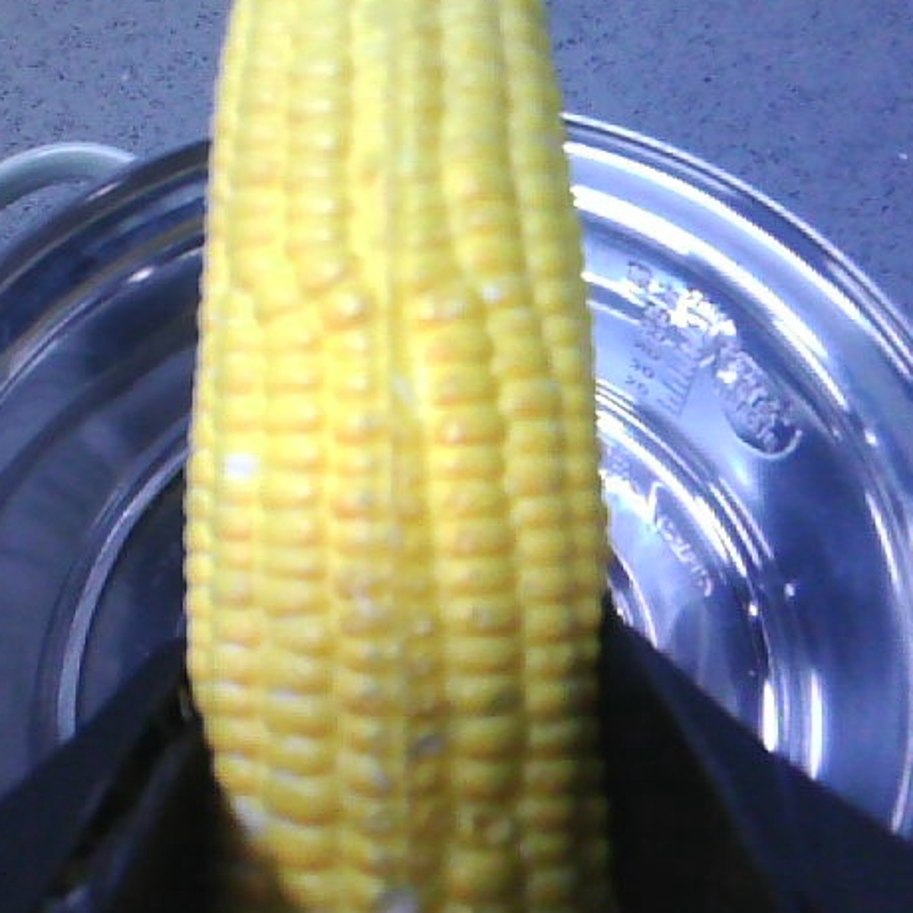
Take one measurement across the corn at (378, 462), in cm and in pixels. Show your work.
Real span ≈ 4.2 cm
Opposite edges: (190, 468), (599, 457)
Apparent span = sqrt((599 - 190)^2 + (468 - 457)^2) = 409 px
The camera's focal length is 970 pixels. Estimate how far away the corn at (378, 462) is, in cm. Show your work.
Distance from the camera = focal length * real span / apparent span = 970 * 4.2 / 409 = 10.0 cm
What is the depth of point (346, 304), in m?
0.09
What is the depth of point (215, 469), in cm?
9.6
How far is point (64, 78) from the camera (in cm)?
44.9
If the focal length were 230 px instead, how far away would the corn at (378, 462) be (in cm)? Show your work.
Distance from the camera = focal length * real span / apparent span = 230 * 4.2 / 409 = 2.4 cm
